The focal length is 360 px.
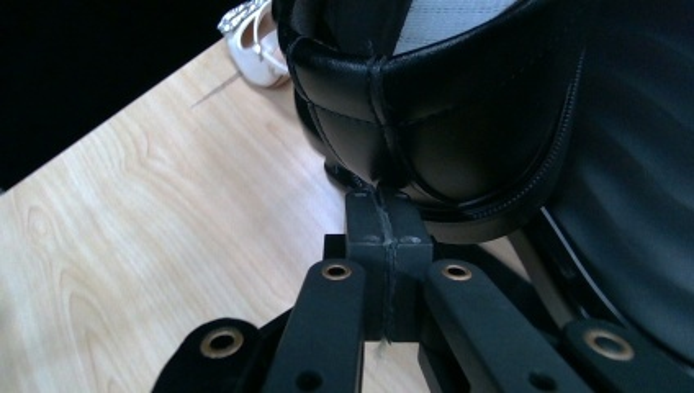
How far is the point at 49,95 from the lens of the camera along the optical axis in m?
0.454

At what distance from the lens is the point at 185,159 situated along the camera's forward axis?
347 mm

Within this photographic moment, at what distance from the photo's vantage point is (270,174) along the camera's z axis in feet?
1.045

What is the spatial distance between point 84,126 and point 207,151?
18.4 centimetres

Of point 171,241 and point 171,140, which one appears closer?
point 171,241

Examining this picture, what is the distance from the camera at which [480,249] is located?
239mm

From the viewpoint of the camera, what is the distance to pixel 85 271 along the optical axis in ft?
0.999

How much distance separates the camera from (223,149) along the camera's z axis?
34.4 centimetres

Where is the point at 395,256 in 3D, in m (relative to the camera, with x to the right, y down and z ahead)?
(0.011, 0.013, 0.080)

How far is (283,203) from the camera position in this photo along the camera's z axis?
0.985ft

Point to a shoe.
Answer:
(426,107)

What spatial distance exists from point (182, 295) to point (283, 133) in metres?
0.166

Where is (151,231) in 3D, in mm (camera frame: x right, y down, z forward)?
(-171, 30, 312)

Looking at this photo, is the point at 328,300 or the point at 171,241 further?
the point at 171,241

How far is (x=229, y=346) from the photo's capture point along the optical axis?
5.6cm

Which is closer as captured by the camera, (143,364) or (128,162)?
(143,364)

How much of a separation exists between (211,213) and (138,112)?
7.12 inches

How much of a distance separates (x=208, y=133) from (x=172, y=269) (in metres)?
0.142
